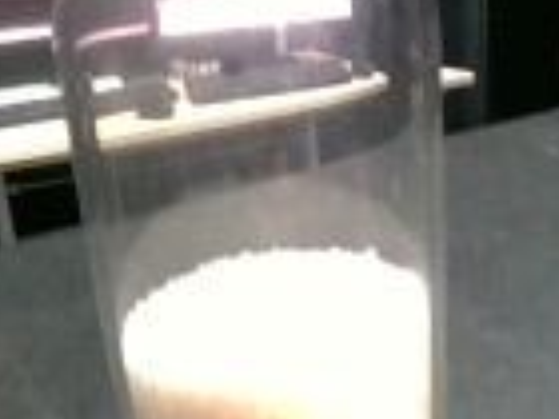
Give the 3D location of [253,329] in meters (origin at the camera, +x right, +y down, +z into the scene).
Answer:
(-0.004, 0.017, 0.125)

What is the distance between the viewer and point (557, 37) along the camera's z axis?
5.292 feet

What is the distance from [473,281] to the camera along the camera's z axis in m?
0.223

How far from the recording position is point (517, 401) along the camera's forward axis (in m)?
0.165

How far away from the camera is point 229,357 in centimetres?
12.7

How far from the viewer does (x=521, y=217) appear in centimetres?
26.7

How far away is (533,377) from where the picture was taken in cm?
17.3

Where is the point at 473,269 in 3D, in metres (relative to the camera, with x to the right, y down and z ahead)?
(0.052, 0.016, 0.231)

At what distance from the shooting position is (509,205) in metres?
0.279

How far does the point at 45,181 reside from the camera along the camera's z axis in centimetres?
198.0

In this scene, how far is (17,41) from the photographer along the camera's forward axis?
1.927 m

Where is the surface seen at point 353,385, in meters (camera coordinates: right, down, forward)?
(0.011, 0.027, 0.130)
